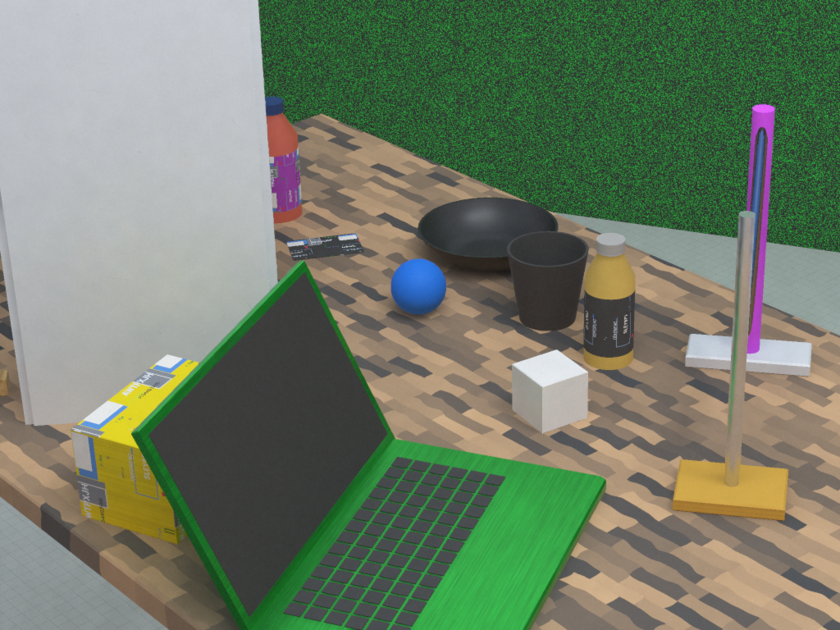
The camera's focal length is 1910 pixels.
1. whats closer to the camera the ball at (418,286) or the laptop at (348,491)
the laptop
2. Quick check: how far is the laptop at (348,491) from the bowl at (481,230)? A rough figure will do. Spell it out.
fifty-nine centimetres
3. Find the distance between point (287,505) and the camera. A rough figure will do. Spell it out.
one hundred seventy centimetres
